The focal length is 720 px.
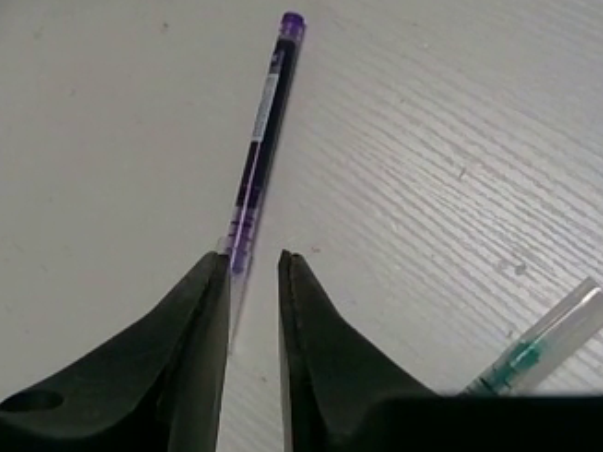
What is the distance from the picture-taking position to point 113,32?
0.335 meters

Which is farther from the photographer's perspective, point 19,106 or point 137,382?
point 19,106

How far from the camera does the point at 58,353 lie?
0.999ft

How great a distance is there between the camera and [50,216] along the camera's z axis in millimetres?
321

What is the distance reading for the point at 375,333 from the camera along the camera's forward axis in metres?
0.268

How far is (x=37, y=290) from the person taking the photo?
315 mm

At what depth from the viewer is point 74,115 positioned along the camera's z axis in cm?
33.0

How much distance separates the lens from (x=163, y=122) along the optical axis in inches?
12.41

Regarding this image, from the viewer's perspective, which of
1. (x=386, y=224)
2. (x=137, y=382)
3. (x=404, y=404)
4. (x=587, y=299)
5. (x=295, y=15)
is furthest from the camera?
(x=295, y=15)

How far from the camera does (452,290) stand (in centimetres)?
26.3

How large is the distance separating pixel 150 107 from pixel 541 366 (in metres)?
0.193

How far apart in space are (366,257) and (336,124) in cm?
5.6

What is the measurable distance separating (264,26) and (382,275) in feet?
0.400

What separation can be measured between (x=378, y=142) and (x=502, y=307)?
3.07 inches

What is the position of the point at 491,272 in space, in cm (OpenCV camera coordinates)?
(6.8, 1.6, 26.0)

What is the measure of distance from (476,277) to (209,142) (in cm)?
12.4

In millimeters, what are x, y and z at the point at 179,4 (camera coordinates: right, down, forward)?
(-56, -102, 328)

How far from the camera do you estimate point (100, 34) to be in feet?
1.105

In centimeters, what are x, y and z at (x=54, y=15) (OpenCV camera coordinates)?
(-12.2, -10.4, 34.8)

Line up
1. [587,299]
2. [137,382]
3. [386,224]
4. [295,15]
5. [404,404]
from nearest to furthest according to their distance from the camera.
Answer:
[404,404] → [137,382] → [587,299] → [386,224] → [295,15]

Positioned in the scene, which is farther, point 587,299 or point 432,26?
point 432,26

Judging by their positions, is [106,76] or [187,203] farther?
[106,76]
